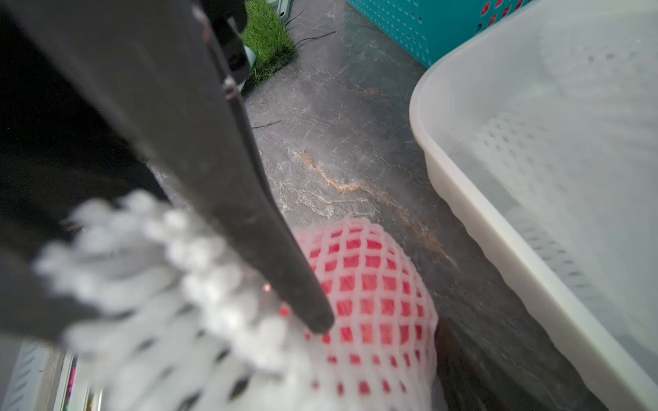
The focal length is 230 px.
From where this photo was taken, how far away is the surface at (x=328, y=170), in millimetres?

About 223 millimetres.

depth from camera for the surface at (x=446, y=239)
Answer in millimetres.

About 159 millimetres.

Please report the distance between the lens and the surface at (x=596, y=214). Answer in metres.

About 0.13 metres.

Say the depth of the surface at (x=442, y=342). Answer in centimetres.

About 9 centimetres.

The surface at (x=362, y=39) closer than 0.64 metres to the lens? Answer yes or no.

Yes.

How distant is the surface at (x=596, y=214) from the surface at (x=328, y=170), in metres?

About 0.18 metres.

